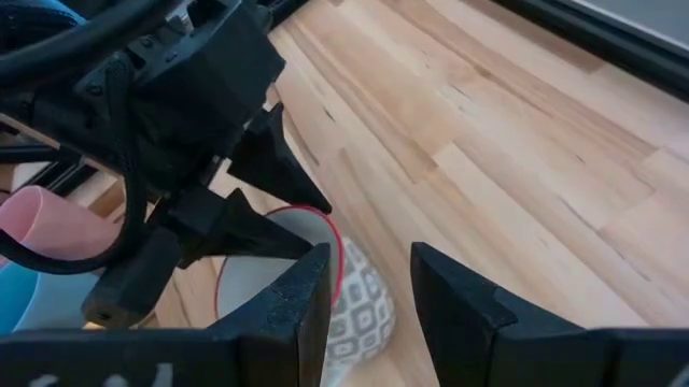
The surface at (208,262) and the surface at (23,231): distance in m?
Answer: 0.198 meters
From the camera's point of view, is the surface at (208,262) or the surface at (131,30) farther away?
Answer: the surface at (208,262)
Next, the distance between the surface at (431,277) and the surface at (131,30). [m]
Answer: 0.118 meters
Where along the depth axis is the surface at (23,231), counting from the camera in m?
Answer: 0.361 meters
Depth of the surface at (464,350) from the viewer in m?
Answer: 0.071 meters
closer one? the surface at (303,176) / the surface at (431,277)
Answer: the surface at (431,277)
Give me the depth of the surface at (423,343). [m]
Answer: 0.245 meters
